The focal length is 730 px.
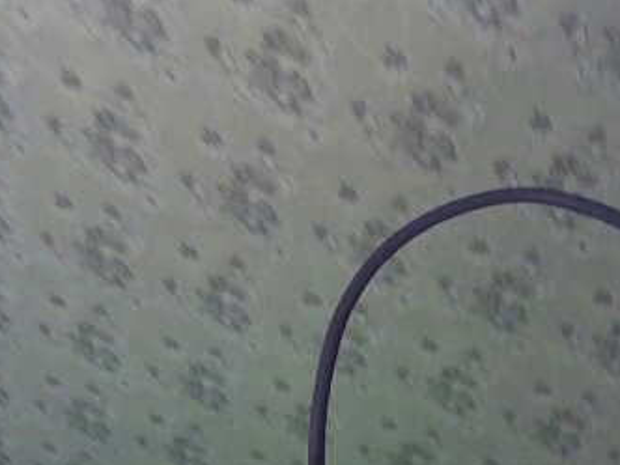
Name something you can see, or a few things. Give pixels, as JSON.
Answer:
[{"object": "thin dark purple wire", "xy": [350, 297]}]

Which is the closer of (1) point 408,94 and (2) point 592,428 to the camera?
(1) point 408,94

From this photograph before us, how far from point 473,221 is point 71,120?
0.812ft

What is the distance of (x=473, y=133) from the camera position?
0.406 meters

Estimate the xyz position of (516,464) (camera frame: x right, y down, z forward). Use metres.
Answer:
(0.157, 0.177, 0.548)

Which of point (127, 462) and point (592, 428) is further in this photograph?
point (127, 462)

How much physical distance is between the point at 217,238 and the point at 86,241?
91 millimetres

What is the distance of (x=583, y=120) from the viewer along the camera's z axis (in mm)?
393

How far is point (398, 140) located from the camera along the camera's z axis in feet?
1.364

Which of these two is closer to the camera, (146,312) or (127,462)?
(146,312)

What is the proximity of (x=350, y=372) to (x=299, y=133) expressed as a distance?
0.189 meters

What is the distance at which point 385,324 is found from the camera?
1.609ft

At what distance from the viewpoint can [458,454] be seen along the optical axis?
0.552 m

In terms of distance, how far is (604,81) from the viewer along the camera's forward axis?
1.248 feet

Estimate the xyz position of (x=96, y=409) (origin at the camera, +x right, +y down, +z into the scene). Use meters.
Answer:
(-0.173, 0.143, 0.582)

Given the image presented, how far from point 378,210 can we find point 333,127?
0.059m

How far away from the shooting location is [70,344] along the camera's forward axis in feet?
1.789

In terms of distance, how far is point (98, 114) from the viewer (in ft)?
1.423
